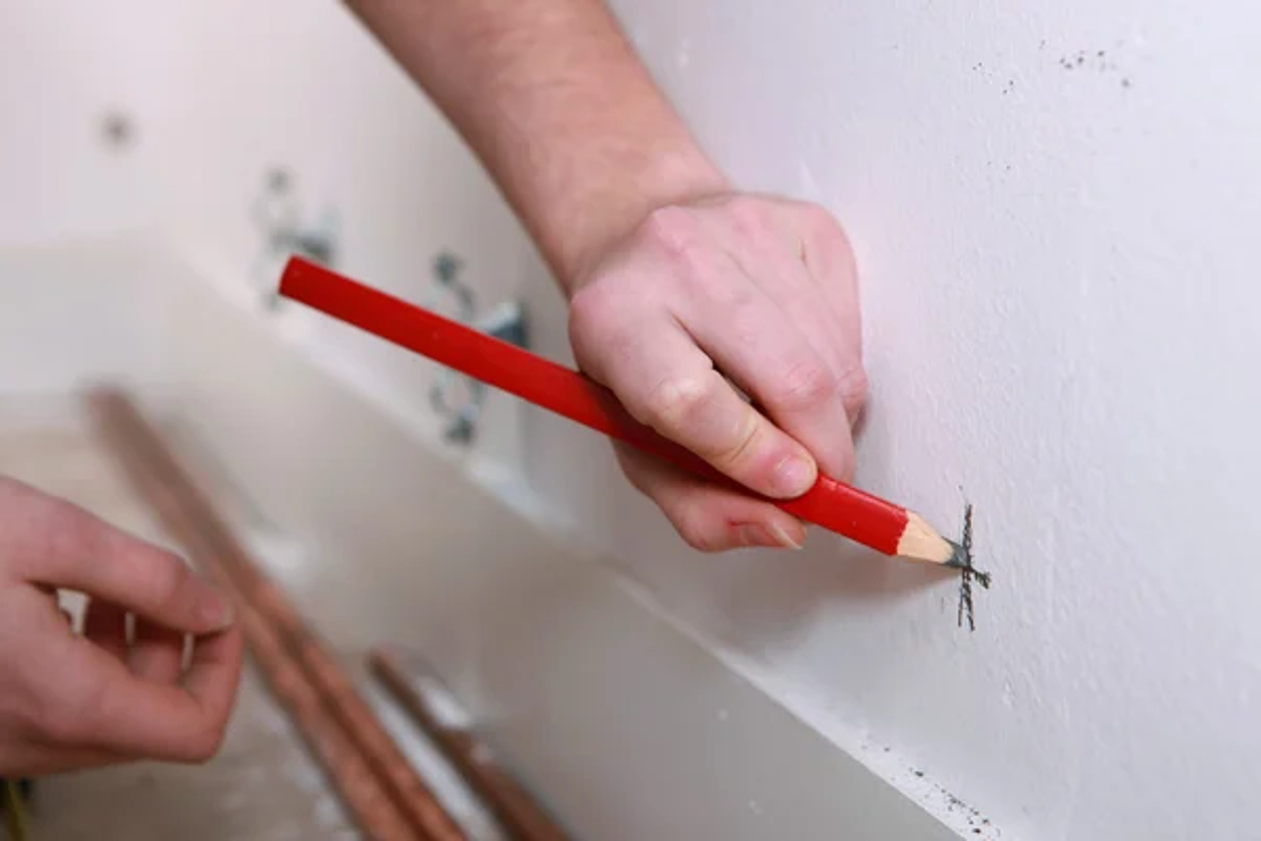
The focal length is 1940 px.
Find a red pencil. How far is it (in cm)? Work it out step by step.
Pixel: (595, 408)
Edges: (286, 276), (961, 566)
Size in pixels = √((961 − 286)² + (566 − 276)²) = 735 px
Physical size ≈ 16.5 cm
Distance from the camera = focal length × physical size / size in pixels = 1940 × 16.5 / 735 = 43.6 cm
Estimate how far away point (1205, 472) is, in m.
0.356
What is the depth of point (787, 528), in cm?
41.6
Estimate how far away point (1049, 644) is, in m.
0.391
